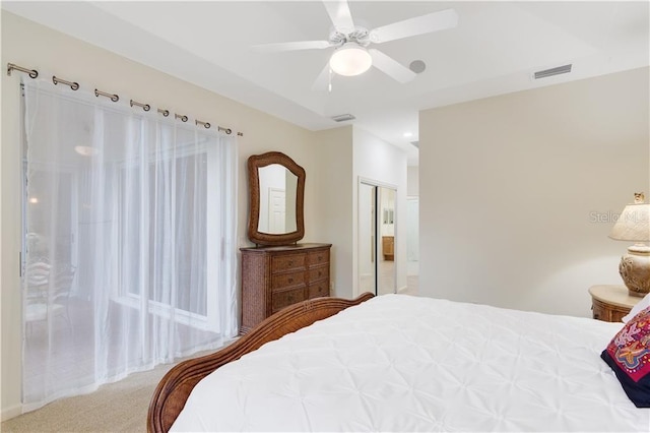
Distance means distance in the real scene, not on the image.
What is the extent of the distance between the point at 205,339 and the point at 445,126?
3370 millimetres

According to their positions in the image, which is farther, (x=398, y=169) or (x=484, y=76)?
(x=398, y=169)

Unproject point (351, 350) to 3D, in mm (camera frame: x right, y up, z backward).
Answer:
(105, -523, -1280)

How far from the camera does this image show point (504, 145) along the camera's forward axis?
3301 millimetres

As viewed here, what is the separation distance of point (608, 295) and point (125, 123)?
3.85 metres

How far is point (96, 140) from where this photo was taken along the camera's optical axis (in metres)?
2.43

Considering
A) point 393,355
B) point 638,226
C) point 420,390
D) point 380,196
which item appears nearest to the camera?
point 420,390

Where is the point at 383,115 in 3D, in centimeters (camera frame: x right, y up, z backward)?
(72, 125, -404)

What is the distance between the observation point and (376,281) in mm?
5098

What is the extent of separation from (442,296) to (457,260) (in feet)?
1.42

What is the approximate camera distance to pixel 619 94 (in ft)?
9.29

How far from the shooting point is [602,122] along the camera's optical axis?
9.42 ft

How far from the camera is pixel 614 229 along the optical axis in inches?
93.7

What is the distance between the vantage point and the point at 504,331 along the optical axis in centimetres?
154

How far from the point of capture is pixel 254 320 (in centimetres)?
341

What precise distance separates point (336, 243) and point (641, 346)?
11.5 feet

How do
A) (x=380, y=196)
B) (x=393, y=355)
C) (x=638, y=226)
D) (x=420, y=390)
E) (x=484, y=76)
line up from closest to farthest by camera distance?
(x=420, y=390) < (x=393, y=355) < (x=638, y=226) < (x=484, y=76) < (x=380, y=196)

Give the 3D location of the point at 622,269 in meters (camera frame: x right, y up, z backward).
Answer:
(2.16, -0.39, -2.38)

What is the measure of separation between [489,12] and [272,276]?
315 cm

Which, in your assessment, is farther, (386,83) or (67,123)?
(386,83)

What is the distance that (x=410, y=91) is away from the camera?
3375mm

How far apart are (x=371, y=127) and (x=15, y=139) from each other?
3.66 meters

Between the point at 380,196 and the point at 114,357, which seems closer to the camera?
the point at 114,357
